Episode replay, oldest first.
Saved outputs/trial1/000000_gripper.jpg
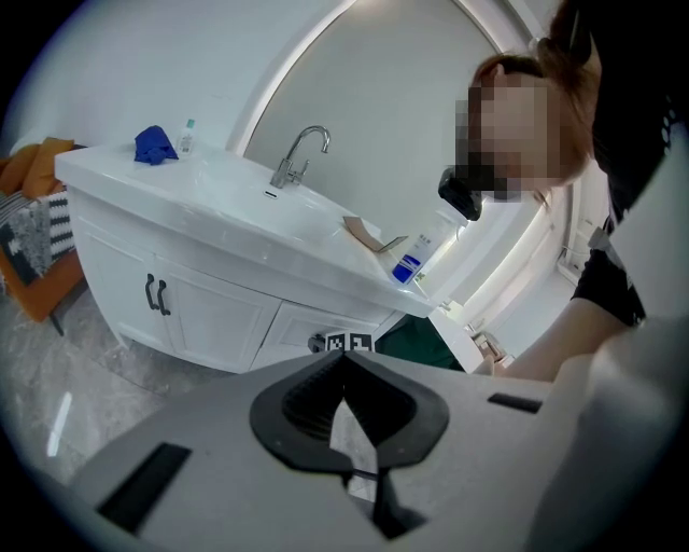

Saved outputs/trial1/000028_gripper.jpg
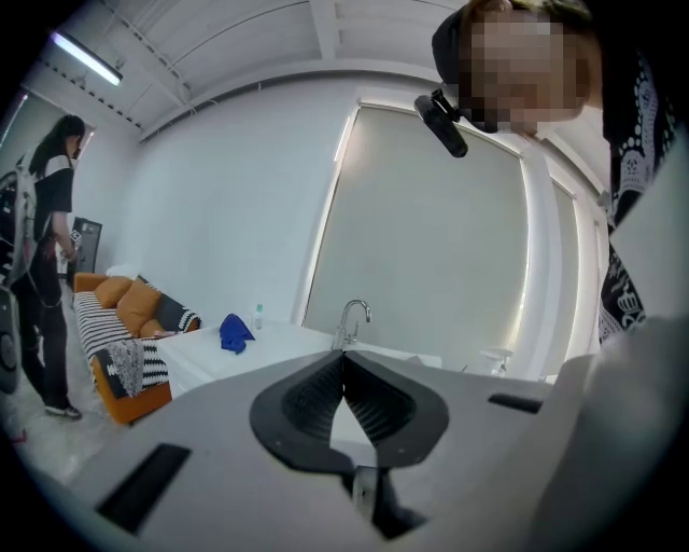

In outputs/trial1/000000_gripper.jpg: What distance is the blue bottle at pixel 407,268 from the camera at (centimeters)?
It's about 41.8 cm away.
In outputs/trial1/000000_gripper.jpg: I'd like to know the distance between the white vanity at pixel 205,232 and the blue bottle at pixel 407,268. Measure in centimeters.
44.0 cm or so.
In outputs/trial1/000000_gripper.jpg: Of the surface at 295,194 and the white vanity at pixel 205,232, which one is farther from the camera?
The surface at 295,194.
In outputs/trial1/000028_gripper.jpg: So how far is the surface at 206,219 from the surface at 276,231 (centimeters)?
That's roughly 58.9 cm.
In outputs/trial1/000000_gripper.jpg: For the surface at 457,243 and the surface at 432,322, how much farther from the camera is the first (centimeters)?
About 57.4 cm further away.
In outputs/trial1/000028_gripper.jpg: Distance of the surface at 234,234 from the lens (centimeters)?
Around 85.0 cm.
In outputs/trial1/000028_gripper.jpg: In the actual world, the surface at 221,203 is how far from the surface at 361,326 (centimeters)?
They're about 117.9 cm apart.
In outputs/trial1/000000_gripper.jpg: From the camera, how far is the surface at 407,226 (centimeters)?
It's about 103.0 cm away.
